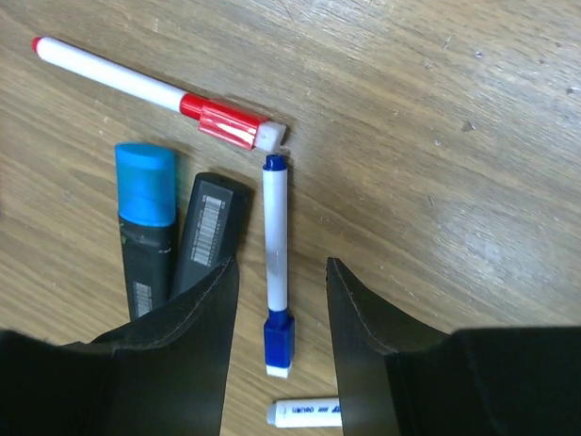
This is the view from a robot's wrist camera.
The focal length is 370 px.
Tell me the distance between the camera and pixel (419, 140). [centimeters] -> approx. 13.6 centimeters
What depth does the camera see pixel (14, 224) at in centimeters? -> approx. 21.0 centimeters
Determine whether pixel (173, 114) is located at a distance greater than 30 centimeters from the camera. (Y/N) -> N
Can you tell how far pixel (101, 282) is from the camera in centimeters? -> approx. 21.0 centimeters
